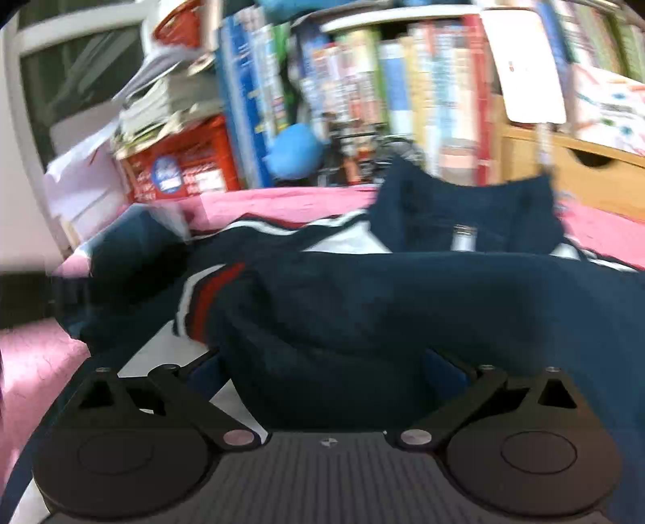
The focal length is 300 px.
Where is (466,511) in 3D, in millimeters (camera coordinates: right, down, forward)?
(22, 37, 34)

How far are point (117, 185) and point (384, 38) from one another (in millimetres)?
614

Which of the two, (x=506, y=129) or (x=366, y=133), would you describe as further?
(x=366, y=133)

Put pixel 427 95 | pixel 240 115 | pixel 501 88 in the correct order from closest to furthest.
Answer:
pixel 501 88 < pixel 427 95 < pixel 240 115

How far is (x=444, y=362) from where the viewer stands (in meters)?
0.105

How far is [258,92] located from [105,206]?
1.448 ft

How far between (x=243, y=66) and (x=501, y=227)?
14.82 inches

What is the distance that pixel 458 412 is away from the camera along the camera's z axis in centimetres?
6.4

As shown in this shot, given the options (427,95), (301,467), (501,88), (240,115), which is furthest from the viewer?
(240,115)

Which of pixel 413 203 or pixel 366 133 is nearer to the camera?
pixel 413 203

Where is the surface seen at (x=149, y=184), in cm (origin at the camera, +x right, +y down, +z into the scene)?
(-35.8, -19.0, 51.1)

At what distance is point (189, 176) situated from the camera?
459 millimetres

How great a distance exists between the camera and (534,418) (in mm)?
54

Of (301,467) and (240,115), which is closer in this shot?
(301,467)

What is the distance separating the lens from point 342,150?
38.6 centimetres

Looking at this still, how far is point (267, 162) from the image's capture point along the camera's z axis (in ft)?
1.232

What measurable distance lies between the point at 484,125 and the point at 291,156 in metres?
0.239

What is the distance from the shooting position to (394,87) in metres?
0.330

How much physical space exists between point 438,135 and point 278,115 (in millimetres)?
214

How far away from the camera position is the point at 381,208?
9.87 inches

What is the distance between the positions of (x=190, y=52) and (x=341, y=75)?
237 mm

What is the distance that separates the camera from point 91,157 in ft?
1.526

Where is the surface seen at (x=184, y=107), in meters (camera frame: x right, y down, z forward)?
(-0.202, -0.240, 0.341)
